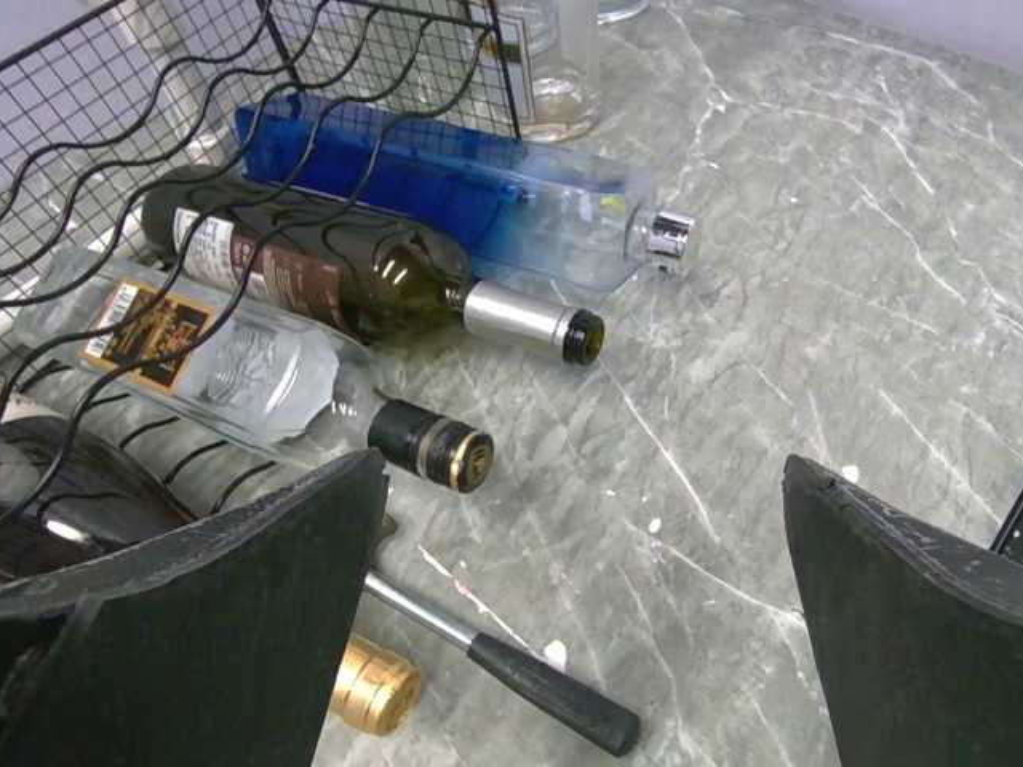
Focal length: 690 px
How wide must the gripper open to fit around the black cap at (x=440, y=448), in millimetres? 27 mm.
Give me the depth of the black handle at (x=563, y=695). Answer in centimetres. 29 cm.
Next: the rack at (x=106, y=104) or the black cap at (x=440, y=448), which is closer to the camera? The black cap.
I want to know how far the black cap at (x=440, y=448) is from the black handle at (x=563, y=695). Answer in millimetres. 117 mm.
